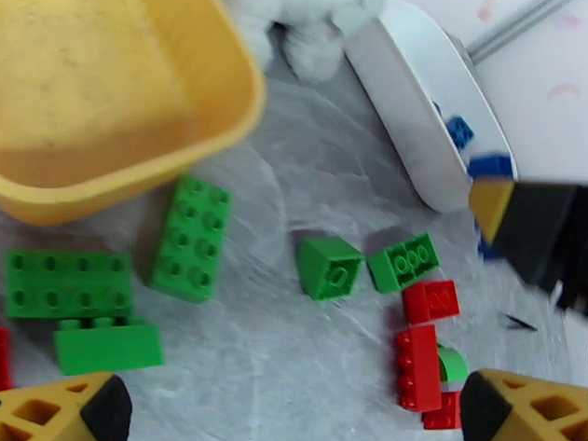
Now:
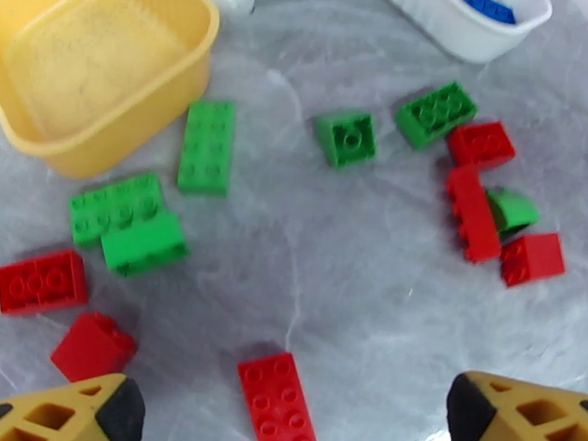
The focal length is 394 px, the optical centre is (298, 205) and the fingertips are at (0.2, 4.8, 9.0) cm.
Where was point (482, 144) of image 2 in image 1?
[436, 301]
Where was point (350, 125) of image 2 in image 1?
[343, 262]
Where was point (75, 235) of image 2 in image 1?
[10, 303]
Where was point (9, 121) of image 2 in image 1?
out of view
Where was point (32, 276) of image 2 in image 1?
out of view
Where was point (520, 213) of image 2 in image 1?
[455, 370]
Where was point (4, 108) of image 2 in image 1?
out of view
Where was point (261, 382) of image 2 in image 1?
out of view
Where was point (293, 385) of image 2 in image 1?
out of view
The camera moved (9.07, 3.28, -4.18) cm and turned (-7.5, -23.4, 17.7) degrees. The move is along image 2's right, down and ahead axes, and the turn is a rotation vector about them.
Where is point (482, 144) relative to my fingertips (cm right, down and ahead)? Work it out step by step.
Same point in image 1: (436, 301)
Lens distortion: small
Without the rotation = (436, 301) rotated by (7.5, 23.4, -17.7) degrees = (678, 180)
Parallax in x = 678 - 482 = 196 px
Pixels from centre = 678 - 298 = 380 px
Depth = (focal length * move right - pixels from centre * move ahead) / parallax = (394 * 9.07 - 380 * (-4.18)) / 196 = (3573.58 - (-1588.4)) / 196 = 5161.98 / 196 = 26.3 cm
Right of the camera ≈ 13.6 cm
Down from the camera ≈ -4.5 cm
From the fingertips = (right, down, depth) - fingertips = (13.6, -4.5, 26.3) - (0.2, 4.8, 9.0) = (13.4, -9.3, 17.3) cm
Between the fingers? no
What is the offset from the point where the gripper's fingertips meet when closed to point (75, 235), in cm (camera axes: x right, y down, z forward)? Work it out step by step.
Same point in image 1: (10, 303)
Lens distortion: small
Without the rotation = (10, 303) rotated by (7.5, 23.4, -17.7) degrees = (238, 284)
Parallax in x = 238 - 75 = 163 px
Pixels from centre = 238 - 298 = -60 px
Depth = (focal length * move right - pixels from centre * move ahead) / parallax = (394 * 9.07 - (-60) * (-4.18)) / 163 = (3573.58 - 250.8) / 163 = 3322.78 / 163 = 20.4 cm
Right of the camera ≈ -13.2 cm
Down from the camera ≈ 1.8 cm
From the fingertips = (right, down, depth) - fingertips = (-13.2, 1.8, 20.4) - (0.2, 4.8, 9.0) = (-13.4, -3.0, 11.4) cm
Between the fingers? no
